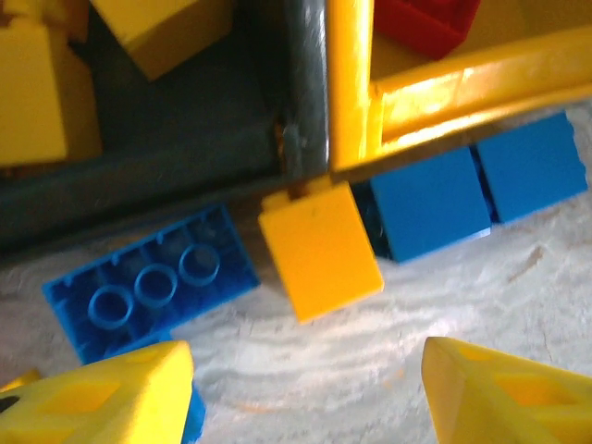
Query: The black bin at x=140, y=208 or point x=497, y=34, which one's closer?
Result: black bin at x=140, y=208
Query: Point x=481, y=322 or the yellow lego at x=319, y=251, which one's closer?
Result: yellow lego at x=319, y=251
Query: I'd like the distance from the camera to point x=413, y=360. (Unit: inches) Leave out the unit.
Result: 6.3
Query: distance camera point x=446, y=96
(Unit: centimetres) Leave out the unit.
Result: 11.6
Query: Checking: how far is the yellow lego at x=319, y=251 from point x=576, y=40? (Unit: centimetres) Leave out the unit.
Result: 11.1
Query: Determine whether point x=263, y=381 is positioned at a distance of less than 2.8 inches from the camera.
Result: no
